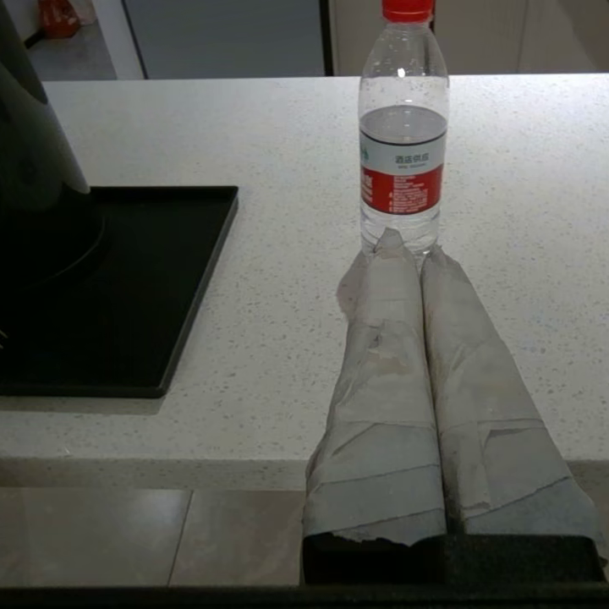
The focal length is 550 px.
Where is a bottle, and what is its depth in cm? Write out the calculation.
Location: (404, 74)
Opposite edges: (359, 125), (446, 128)
Apparent span = sqrt((446 - 359)**2 + (128 - 125)**2) = 87 px
Actual span ~ 5.9 cm
Distance = focal length * actual span / apparent span = 550 * 5.9 / 87 = 37.3 cm
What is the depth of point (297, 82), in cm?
72.7
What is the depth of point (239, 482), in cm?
33.5
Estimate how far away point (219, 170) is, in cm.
56.4
